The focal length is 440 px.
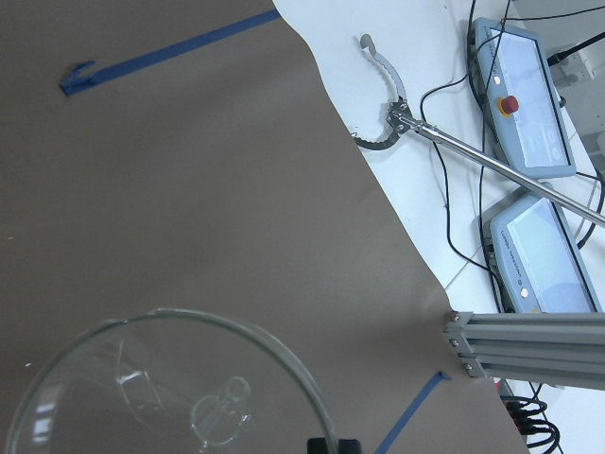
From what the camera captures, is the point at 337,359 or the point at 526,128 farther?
the point at 526,128

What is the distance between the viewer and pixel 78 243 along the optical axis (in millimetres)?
300

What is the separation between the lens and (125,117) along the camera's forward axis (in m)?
0.331

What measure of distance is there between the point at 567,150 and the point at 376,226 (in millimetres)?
596

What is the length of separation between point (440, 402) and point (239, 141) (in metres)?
0.327

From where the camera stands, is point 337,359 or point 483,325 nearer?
point 337,359

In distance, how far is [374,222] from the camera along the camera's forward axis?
0.443m

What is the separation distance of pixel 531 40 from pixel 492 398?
0.686 m

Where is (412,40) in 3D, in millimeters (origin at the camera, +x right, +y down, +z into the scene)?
(173, -297, 691)

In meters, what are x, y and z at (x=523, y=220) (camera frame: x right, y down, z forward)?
(0.360, -0.013, 0.715)

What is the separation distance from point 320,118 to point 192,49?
0.436 feet

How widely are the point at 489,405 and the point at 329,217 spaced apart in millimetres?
283

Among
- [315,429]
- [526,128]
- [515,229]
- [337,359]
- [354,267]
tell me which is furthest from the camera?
[526,128]

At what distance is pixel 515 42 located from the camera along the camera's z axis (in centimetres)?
79.9

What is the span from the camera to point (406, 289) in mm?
450

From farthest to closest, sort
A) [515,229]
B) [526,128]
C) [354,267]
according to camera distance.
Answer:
[526,128]
[515,229]
[354,267]

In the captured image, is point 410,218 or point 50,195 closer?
point 50,195

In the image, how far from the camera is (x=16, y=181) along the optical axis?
287 mm

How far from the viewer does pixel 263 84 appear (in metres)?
0.401

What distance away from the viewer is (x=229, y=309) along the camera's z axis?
0.348 meters

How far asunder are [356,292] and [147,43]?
0.280 meters

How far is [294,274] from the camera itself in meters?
0.385

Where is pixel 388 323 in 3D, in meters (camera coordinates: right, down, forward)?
(0.085, 0.093, 0.430)
